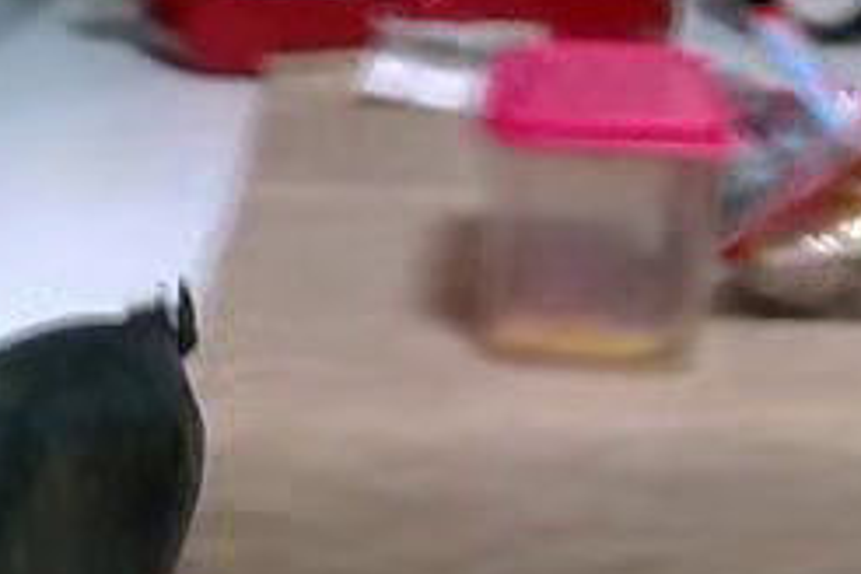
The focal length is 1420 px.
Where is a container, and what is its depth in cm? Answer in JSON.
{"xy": [610, 134], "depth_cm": 35.1}
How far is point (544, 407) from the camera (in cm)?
34.8
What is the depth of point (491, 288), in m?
0.374
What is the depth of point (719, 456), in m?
0.341
